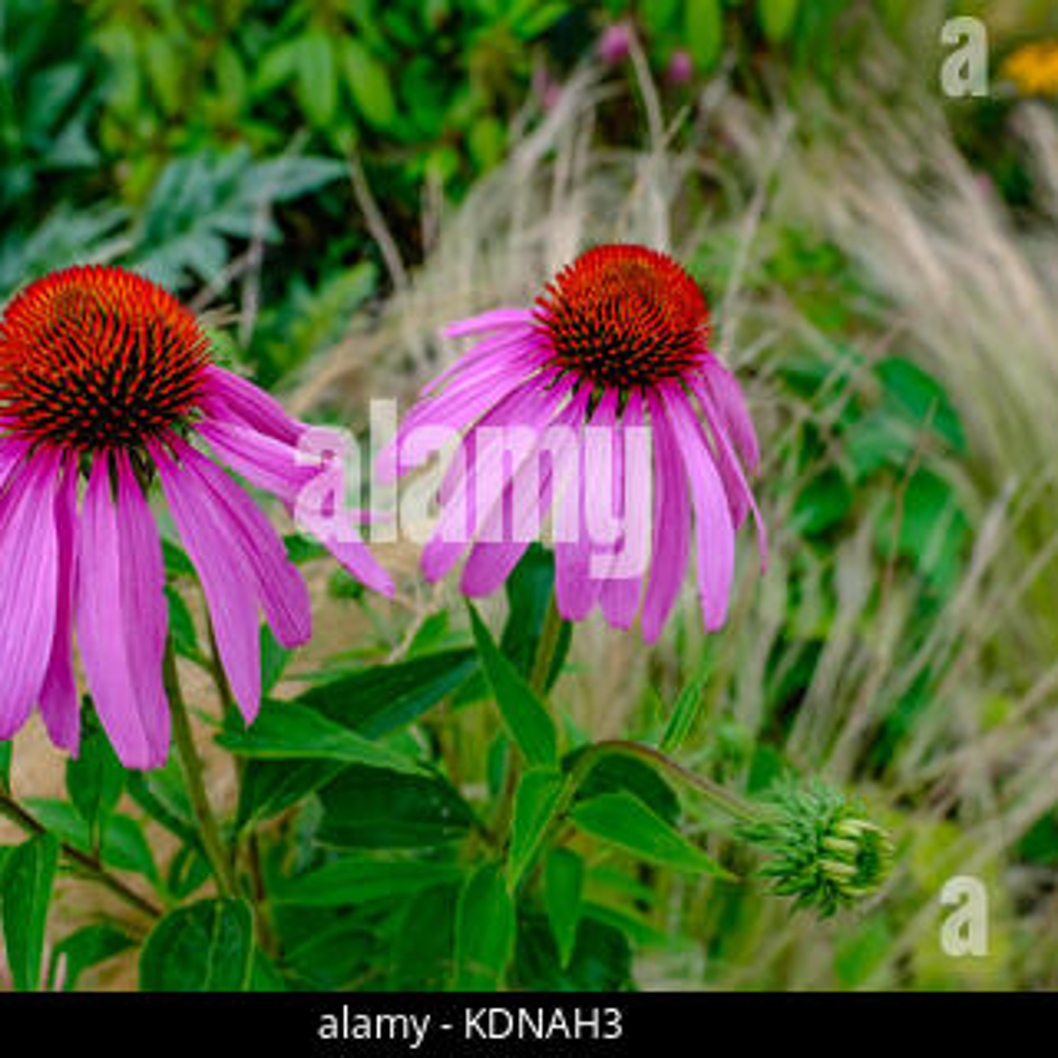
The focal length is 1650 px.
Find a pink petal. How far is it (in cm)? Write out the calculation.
Location: (64, 619)
Opposite edges: (61, 748), (67, 454)
Apparent size = √((67 - 61)² + (748 - 454)²) = 294 px
True size ≈ 5.0 cm
Distance from the camera = focal length · true size / apparent size = 1650 · 5.0 / 294 = 28.1 cm
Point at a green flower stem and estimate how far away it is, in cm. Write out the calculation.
Location: (196, 778)
Opposite edges: (170, 643), (226, 894)
Apparent size = √((226 - 170)² + (894 - 643)²) = 257 px
True size ≈ 4.9 cm
Distance from the camera = focal length · true size / apparent size = 1650 · 4.9 / 257 = 31.5 cm
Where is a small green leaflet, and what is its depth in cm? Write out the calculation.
Location: (309, 738)
Opposite edges: (223, 732), (421, 768)
Apparent size = √((421 - 223)² + (768 - 732)²) = 201 px
True size ≈ 3.8 cm
Distance from the camera = focal length · true size / apparent size = 1650 · 3.8 / 201 = 31.2 cm
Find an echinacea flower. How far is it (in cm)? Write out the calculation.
Location: (100, 557)
Opposite edges: (1, 735), (193, 319)
Apparent size = √((193 - 1)² + (735 - 319)²) = 458 px
True size ≈ 8.0 cm
Distance from the camera = focal length · true size / apparent size = 1650 · 8.0 / 458 = 28.8 cm
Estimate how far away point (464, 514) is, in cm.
29.4
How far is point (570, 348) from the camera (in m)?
0.311
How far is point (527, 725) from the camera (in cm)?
31.8
